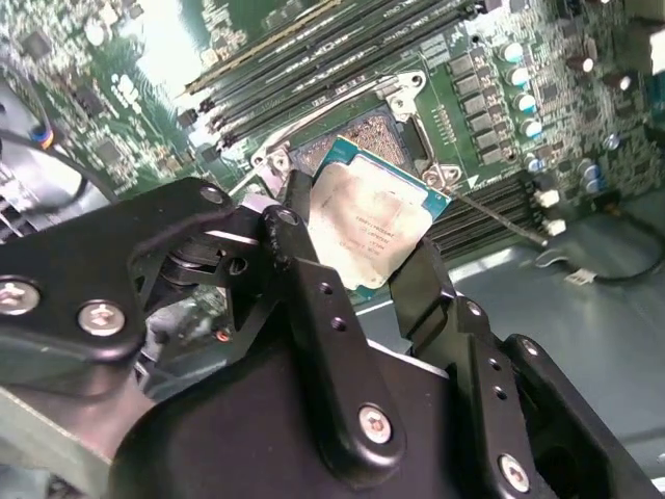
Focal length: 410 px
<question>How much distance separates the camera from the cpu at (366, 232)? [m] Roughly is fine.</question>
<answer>0.15 m.</answer>
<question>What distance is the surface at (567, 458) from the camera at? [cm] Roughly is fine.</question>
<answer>9 cm.</answer>
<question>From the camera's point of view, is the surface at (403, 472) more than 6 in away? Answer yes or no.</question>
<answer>No.</answer>
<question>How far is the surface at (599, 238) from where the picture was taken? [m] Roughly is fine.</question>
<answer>0.23 m.</answer>
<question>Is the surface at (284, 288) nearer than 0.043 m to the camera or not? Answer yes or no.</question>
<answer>No.</answer>
